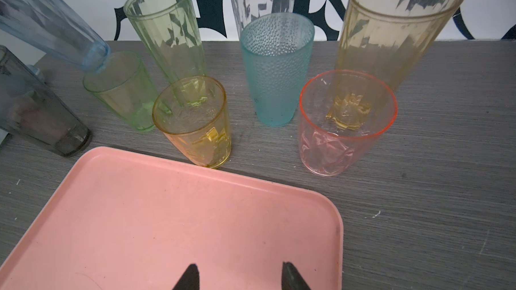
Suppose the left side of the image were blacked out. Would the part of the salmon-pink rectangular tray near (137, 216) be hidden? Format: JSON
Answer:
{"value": "yes"}
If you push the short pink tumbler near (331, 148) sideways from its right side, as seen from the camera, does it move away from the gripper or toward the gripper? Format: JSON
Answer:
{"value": "toward the gripper"}
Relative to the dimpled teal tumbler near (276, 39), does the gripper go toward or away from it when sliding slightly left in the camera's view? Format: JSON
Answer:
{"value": "away from"}
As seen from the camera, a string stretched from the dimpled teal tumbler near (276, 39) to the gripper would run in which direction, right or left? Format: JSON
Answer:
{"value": "left"}
